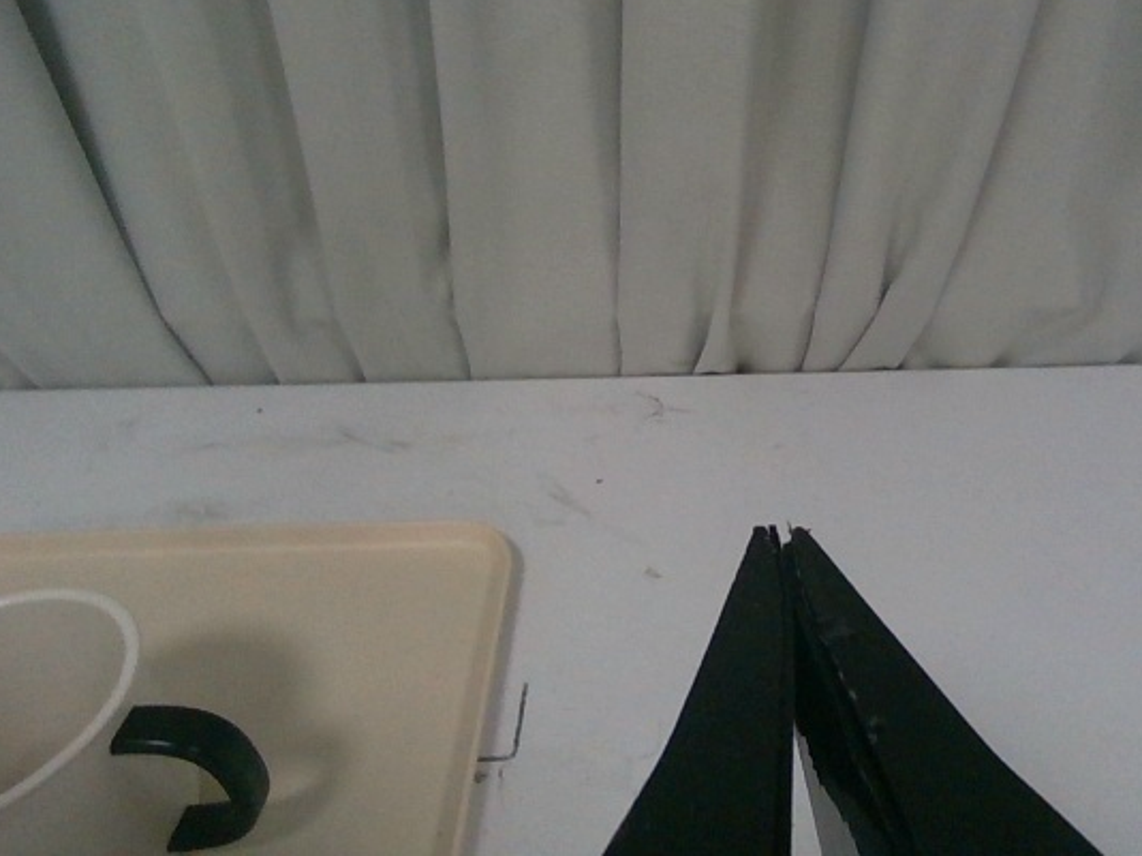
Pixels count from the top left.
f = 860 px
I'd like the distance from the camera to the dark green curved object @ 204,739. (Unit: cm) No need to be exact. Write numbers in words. twenty-seven centimetres
